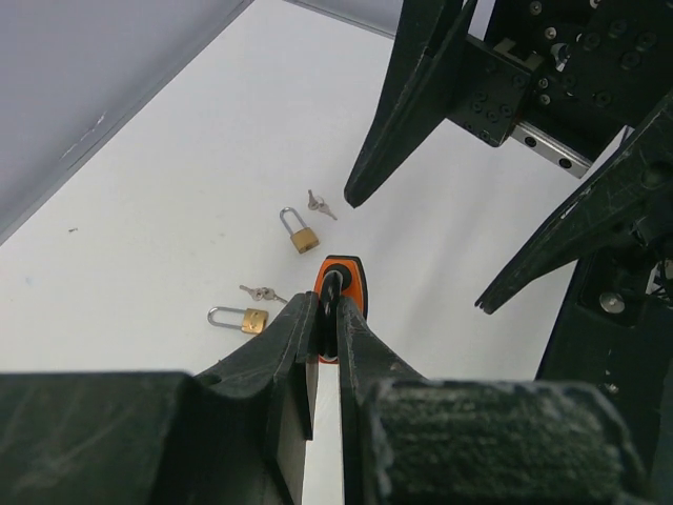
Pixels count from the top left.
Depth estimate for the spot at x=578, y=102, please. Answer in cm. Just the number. 18.3
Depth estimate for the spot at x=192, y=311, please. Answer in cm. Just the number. 52.0
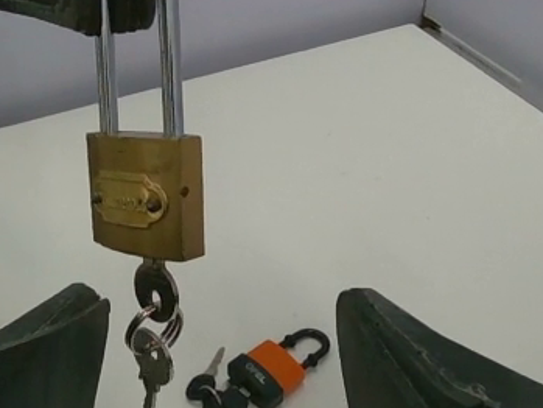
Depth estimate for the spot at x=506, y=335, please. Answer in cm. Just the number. 49.8
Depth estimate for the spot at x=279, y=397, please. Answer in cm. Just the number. 43.9
